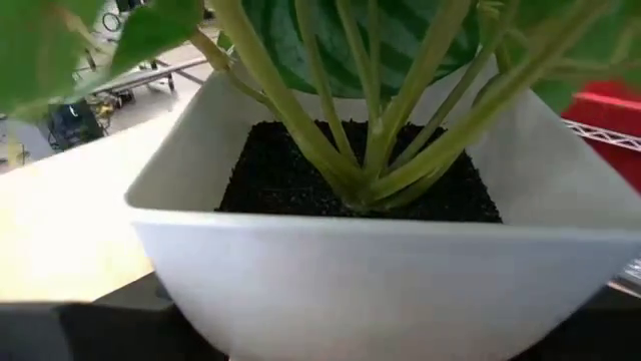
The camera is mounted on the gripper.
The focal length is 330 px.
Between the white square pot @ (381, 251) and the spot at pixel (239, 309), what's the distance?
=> Roughly 27 millimetres
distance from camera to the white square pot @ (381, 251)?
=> Roughly 49 millimetres
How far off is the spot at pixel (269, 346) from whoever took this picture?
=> Roughly 64 millimetres
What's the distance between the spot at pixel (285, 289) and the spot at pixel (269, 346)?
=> Roughly 18 millimetres
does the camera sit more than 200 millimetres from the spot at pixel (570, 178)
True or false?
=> False
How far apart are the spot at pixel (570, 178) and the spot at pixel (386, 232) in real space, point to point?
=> Roughly 54 millimetres
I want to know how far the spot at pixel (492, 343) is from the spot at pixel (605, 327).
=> Roughly 18 millimetres
